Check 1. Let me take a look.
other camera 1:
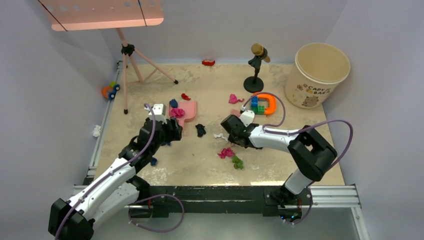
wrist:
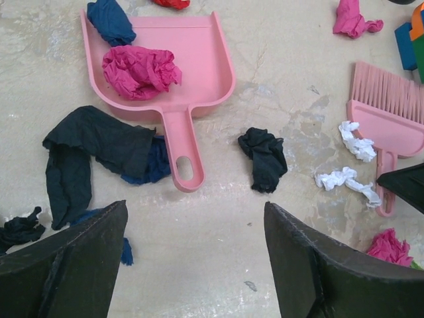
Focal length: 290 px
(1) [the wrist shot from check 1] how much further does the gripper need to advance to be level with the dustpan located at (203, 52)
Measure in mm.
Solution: 221 mm or so.
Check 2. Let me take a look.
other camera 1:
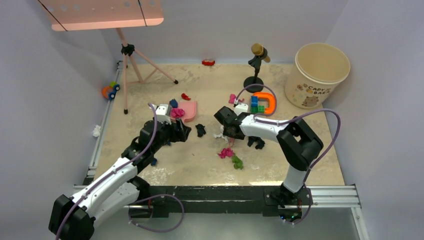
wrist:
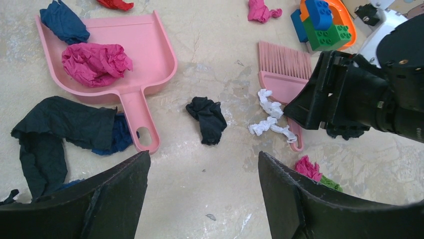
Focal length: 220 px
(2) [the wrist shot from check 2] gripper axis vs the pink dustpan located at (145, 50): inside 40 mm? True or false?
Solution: false
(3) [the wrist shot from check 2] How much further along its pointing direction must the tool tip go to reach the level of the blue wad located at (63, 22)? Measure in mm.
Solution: Looks like 161 mm.
